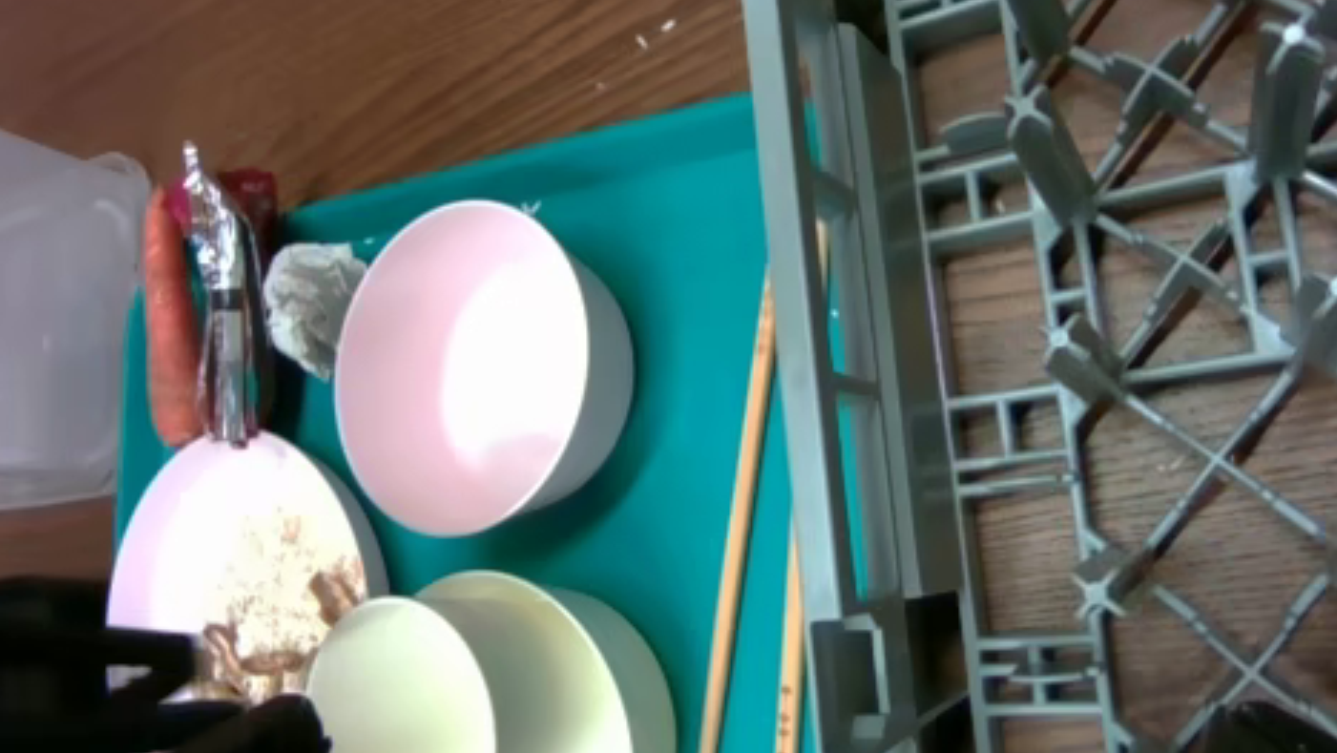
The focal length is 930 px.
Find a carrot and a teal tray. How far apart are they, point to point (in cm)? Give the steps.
Carrot: pixel (176, 353), depth ≈ 44.1 cm
Teal tray: pixel (639, 184), depth ≈ 35.8 cm
Difference in the image plane ≈ 24.1 cm
Depth difference = 44.1 - 35.8 = 8.3 cm
Distance = √(difference in the image plane² + depth difference²) = √(24.1² + 8.3²) = 25.5 cm
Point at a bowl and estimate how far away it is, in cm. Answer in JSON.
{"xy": [485, 359], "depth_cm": 37.6}
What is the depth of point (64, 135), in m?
0.558
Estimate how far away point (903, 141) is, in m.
0.288
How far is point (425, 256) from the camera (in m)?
0.353
